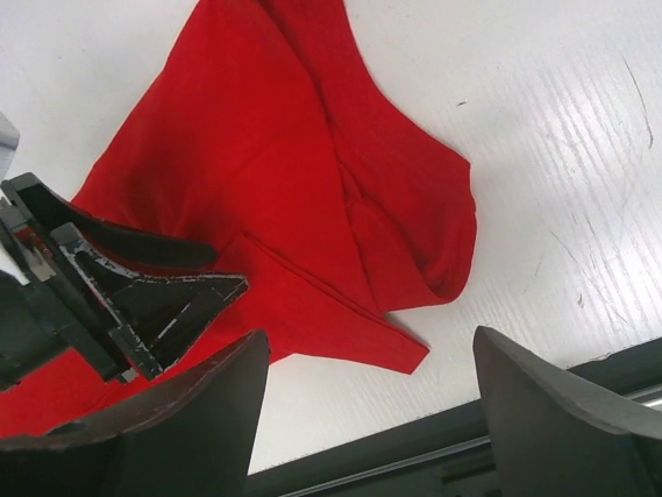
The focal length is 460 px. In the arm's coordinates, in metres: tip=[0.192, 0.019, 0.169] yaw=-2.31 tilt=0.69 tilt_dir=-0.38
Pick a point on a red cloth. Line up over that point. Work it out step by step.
Red cloth: pixel (264, 150)
Spot straight below the gripper: (438, 258)
Gap right in the picture ≈ -0.119 m
Gap up in the picture ≈ 0.068 m
Picture right, in the arm's axes = (cos(yaw), sin(yaw)) = (cos(-2.31), sin(-2.31)) = (-0.674, -0.739)
Picture up, in the arm's axes = (-sin(yaw), cos(yaw)) = (0.739, -0.674)
Move = gap right × picture right + gap up × picture up = -0.119 × (-0.674, -0.739) + 0.068 × (0.739, -0.674) = (0.130, 0.042) m
Target = tip + move = (0.192, 0.019) + (0.130, 0.042) = (0.322, 0.061) m
Distance to move = √(0.130² + 0.042²) = 0.137 m
Lined up already (within 0.02 m)? 0.137 ≥ 0.02, so no
